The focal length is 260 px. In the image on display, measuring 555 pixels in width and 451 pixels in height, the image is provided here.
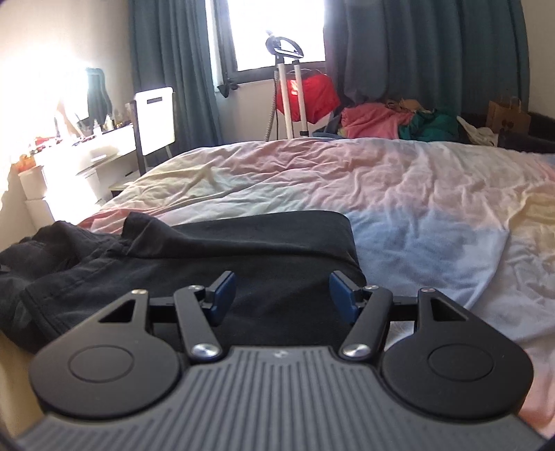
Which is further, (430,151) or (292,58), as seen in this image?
(292,58)

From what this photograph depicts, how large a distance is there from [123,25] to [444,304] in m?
2.528

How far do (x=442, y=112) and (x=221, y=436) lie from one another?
1.430 metres

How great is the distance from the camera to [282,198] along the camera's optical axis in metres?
0.453

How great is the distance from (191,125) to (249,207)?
1.613 meters

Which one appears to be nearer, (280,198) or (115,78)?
(280,198)

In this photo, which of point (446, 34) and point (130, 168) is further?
point (130, 168)

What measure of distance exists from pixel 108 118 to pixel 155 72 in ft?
1.800

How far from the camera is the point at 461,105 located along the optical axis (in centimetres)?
131.1

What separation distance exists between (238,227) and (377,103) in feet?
4.648

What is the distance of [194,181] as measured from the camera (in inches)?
21.03

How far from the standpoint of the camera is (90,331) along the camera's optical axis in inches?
2.10

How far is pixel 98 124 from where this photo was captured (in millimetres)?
1440

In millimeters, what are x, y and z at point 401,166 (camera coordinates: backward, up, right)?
(-514, 111, 253)

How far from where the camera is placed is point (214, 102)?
1.707 metres

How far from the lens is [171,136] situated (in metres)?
1.461

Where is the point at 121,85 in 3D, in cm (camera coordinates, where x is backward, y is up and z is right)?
(-158.7, 106.4, -130.5)

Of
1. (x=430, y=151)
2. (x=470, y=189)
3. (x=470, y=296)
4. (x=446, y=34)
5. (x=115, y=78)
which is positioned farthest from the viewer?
(x=115, y=78)

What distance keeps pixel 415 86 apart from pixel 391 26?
42.4 centimetres

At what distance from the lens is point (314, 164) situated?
0.565m

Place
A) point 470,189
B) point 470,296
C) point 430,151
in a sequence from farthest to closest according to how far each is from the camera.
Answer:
1. point 430,151
2. point 470,189
3. point 470,296

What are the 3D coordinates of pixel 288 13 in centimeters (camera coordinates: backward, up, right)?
(-141.0, 143.0, 3.1)

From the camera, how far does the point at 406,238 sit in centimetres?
30.8
